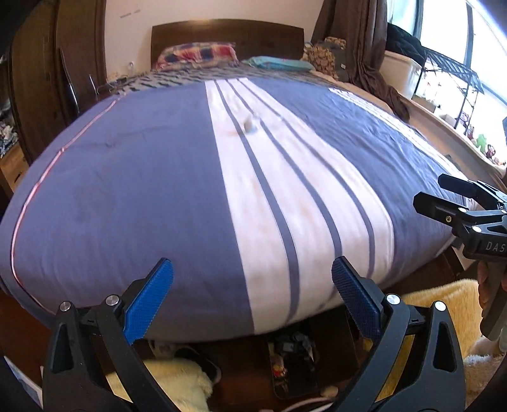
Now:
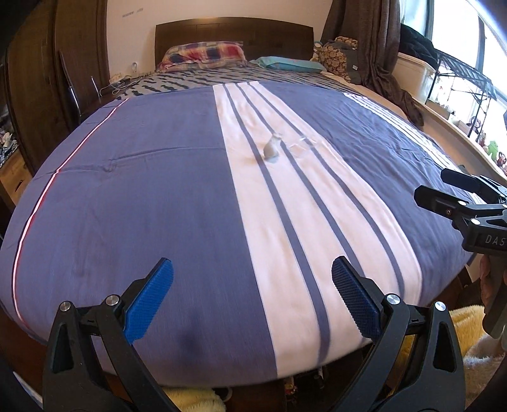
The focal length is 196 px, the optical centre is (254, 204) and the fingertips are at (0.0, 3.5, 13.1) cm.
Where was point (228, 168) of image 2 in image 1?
[215, 143]
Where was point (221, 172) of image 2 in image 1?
[209, 147]
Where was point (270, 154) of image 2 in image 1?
[250, 128]
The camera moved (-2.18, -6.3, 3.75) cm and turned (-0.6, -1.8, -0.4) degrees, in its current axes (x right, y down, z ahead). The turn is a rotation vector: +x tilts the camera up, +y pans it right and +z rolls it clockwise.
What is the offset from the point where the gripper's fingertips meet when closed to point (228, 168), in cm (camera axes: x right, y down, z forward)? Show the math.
Match in image 1: (215, 143)
Lens distortion: too large to triangulate
Depth by eye ≈ 27.8 cm
Right of the camera = (x − centre x) × depth ÷ focal length = (228 − 254) × 27.8 ÷ 196 = -3.7 cm
Down from the camera = (y − centre y) × depth ÷ focal length = (168 − 204) × 27.8 ÷ 196 = -5.1 cm
From the fingertips = (right, down, depth) − fingertips = (-3.7, -5.1, 27.8) − (0.0, 3.5, 13.1) = (-3.7, -8.6, 14.7) cm
Is that point where the fingertips would close? no
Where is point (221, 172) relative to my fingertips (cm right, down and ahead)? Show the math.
Match in image 1: (209, 147)
Lens distortion: too large to triangulate
Depth by eye ≈ 27.0 cm
Right of the camera = (x − centre x) × depth ÷ focal length = (221 − 254) × 27.0 ÷ 196 = -4.5 cm
Down from the camera = (y − centre y) × depth ÷ focal length = (172 − 204) × 27.0 ÷ 196 = -4.4 cm
From the fingertips = (right, down, depth) − fingertips = (-4.5, -4.4, 27.0) − (0.0, 3.5, 13.1) = (-4.5, -7.9, 13.9) cm
Is that point where the fingertips would close? no
